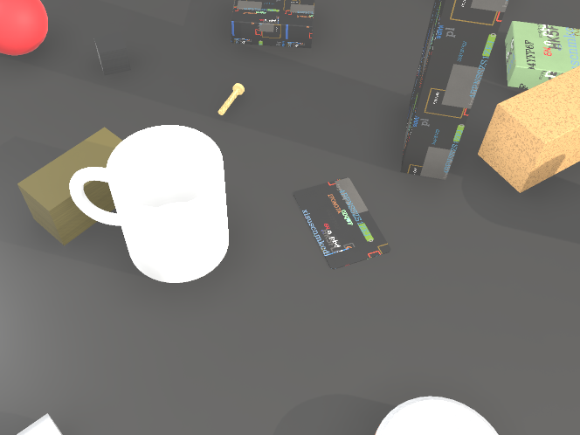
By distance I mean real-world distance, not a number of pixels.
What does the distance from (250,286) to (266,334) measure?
44 millimetres

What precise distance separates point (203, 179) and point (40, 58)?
275mm

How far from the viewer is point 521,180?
1.788 feet

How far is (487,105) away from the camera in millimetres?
625

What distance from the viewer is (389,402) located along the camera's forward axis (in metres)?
0.431

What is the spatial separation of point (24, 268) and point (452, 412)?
0.336 metres

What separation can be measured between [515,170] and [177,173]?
0.291m

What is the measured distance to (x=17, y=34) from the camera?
60.9cm

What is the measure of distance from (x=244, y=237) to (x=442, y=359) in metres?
0.183

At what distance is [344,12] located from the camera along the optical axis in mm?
714

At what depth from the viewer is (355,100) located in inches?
24.51

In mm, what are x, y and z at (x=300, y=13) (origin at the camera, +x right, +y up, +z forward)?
(11, 215, 663)

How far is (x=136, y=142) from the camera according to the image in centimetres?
46.1

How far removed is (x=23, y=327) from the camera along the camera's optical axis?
0.456m

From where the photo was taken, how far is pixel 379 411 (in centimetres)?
42.7

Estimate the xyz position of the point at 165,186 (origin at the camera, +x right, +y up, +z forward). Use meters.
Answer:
(-0.102, 0.025, 0.511)

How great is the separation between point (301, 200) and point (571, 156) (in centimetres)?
24.5

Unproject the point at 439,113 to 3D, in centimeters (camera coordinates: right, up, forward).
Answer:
(12.0, 8.3, 50.4)
